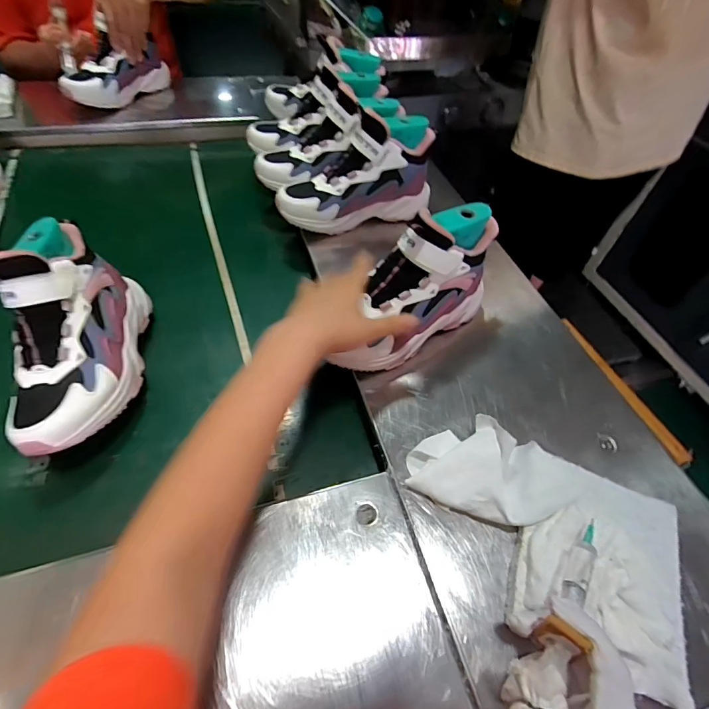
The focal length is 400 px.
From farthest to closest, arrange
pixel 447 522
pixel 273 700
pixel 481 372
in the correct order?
pixel 481 372 > pixel 447 522 > pixel 273 700

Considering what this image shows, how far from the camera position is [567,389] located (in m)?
0.45

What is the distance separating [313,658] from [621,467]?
0.35 metres

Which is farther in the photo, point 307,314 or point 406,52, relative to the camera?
point 406,52

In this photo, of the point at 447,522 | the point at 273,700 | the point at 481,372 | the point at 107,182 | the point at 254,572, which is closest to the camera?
the point at 273,700

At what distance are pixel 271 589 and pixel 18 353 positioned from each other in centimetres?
32.8

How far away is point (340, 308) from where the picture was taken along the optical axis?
0.41 meters

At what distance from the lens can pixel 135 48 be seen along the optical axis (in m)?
0.77

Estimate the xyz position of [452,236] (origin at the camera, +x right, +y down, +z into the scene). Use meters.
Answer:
(0.100, -0.121, 0.409)

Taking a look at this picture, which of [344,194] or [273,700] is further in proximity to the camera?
[344,194]

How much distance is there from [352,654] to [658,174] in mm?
1556

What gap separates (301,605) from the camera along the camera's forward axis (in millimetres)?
320

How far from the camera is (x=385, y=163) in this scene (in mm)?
560

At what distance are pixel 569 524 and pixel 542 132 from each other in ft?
2.55

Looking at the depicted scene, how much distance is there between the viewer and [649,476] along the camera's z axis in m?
0.41

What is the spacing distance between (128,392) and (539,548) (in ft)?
1.37

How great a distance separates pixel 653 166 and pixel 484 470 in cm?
81.5

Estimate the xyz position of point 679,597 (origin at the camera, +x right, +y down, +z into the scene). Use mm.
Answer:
(262, 196, 324)

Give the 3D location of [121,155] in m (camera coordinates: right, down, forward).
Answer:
(-0.489, -0.418, 0.842)

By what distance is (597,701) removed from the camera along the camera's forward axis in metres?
0.24

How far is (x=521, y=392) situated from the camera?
45.0 centimetres

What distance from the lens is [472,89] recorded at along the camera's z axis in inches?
49.48

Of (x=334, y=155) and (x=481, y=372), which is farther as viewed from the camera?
(x=334, y=155)
